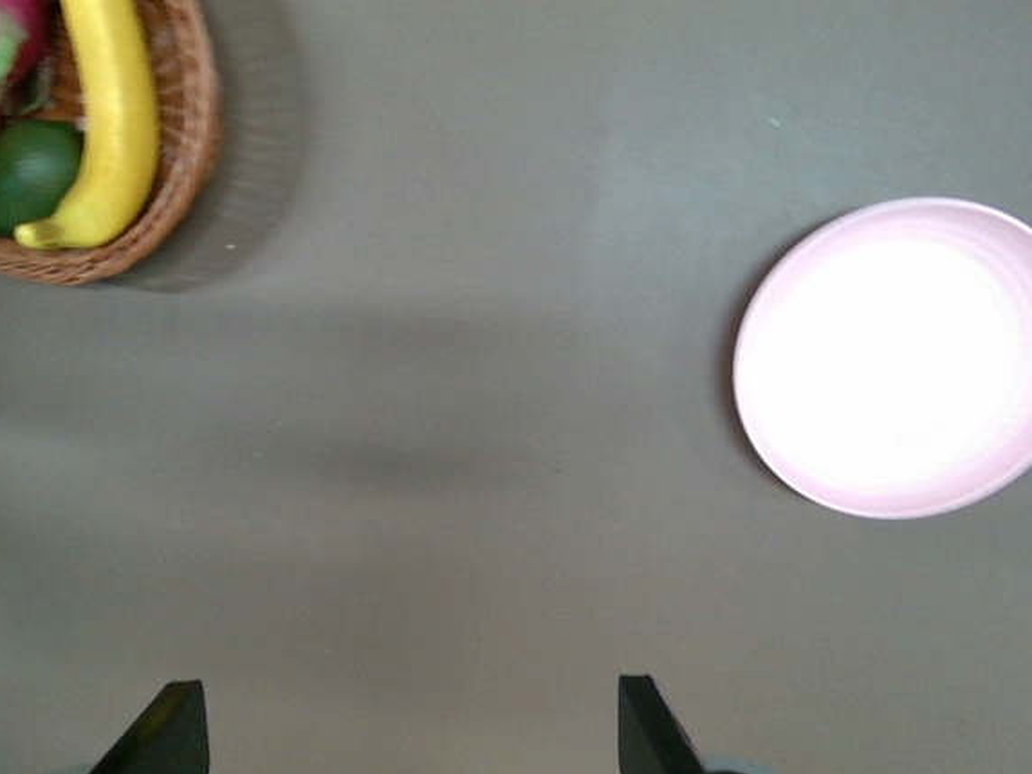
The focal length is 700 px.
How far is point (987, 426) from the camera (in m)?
0.434
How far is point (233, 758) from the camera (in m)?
0.618
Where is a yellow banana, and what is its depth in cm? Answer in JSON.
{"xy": [107, 193], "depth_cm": 44.4}
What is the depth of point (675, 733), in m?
0.122
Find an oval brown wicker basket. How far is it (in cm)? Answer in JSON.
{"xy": [188, 94], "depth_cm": 41.8}
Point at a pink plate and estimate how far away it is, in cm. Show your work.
Position in the image: (884, 343)
Edge pixels: (883, 204), (883, 516)
Size in pixels = 516 - 204 = 312 px
Physical size ~ 19.7 cm
Depth = focal length * physical size / size in pixels = 700 * 19.7 / 312 = 44.2 cm
